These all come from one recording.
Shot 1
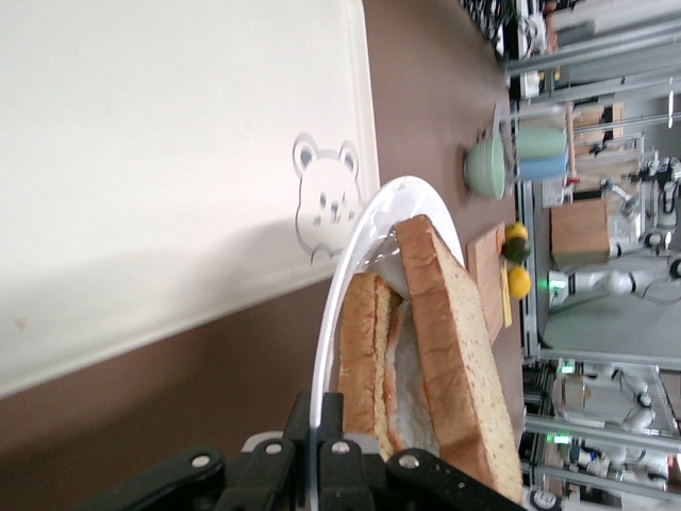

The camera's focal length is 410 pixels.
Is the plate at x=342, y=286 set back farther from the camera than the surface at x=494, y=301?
no
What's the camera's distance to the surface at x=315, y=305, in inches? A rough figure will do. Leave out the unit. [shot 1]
13
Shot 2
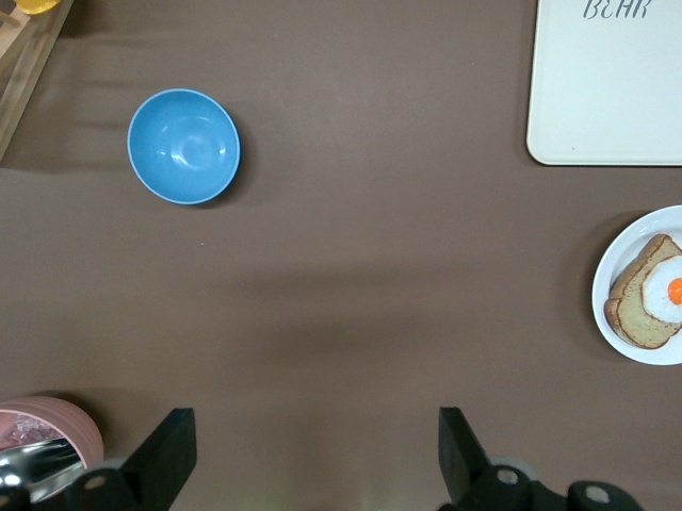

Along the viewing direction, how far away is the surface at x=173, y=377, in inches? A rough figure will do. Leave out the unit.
24
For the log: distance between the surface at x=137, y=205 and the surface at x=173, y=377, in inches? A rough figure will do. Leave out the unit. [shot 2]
10
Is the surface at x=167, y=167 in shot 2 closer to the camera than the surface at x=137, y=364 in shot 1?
no
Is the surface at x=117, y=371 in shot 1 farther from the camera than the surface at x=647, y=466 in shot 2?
no
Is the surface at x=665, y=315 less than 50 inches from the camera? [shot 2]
yes
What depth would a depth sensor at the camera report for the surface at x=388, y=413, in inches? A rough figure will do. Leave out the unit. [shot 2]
24
